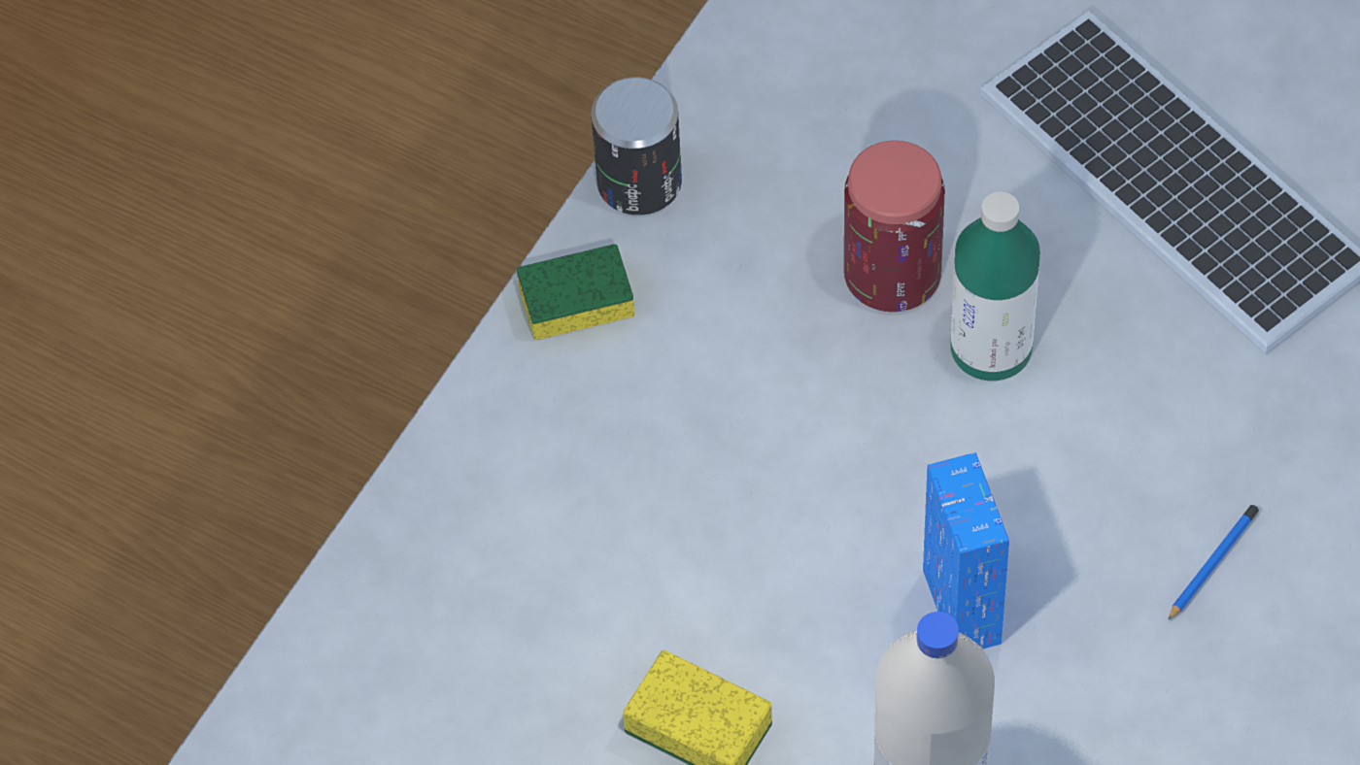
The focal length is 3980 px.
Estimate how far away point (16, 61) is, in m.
4.405
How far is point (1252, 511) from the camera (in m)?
3.265
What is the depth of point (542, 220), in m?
4.270
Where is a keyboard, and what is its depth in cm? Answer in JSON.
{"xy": [1177, 180], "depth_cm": 343.1}
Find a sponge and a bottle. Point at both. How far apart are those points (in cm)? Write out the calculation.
Sponge: pixel (697, 715), depth ≈ 315.1 cm
Bottle: pixel (995, 291), depth ≈ 323.3 cm
Gap in the image plane ≈ 41.6 cm
Depth gap = 323.3 - 315.1 = 8.2 cm
Distance = √(gap in the image plane² + depth gap²) = √(41.6² + 8.2²) = 42.4 cm
